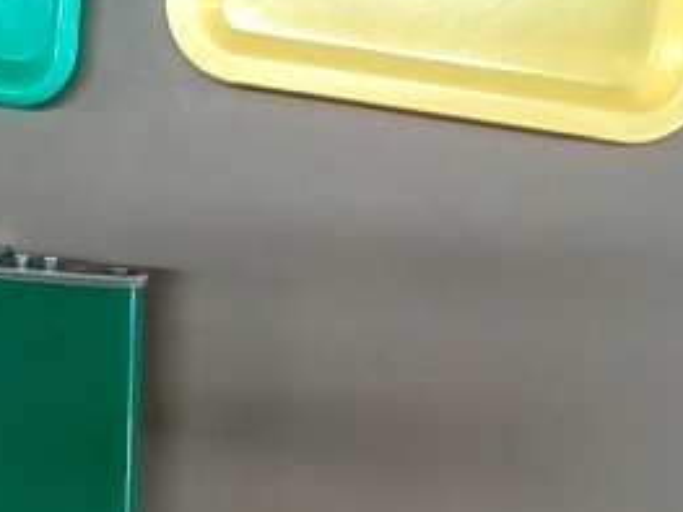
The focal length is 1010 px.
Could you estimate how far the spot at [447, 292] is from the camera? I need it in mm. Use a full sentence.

The camera sees the spot at [447, 292] at a depth of 541 millimeters.

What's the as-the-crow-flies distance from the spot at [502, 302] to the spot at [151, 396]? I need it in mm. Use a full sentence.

Between the spot at [502, 302] and the spot at [151, 396], the distance is 198 millimeters.

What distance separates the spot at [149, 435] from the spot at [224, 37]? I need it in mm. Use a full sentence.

The direct distance between the spot at [149, 435] and the spot at [224, 37] works out to 219 millimeters.

